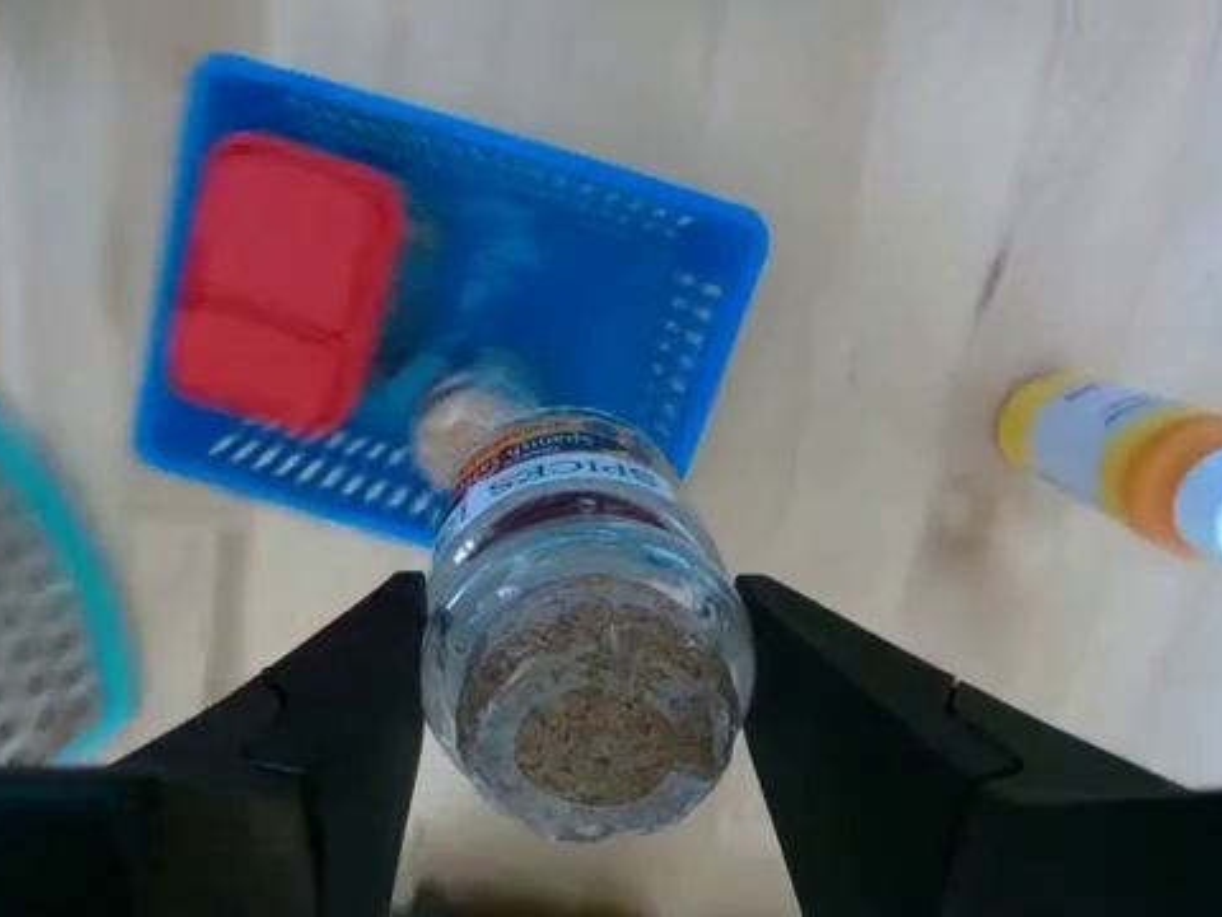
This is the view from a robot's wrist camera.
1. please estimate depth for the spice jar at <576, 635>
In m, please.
0.085m, roughly.
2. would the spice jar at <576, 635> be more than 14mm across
yep
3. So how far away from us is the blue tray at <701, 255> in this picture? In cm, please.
Around 23.9cm.
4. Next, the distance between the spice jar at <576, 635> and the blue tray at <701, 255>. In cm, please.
Around 18.0cm, point to point.
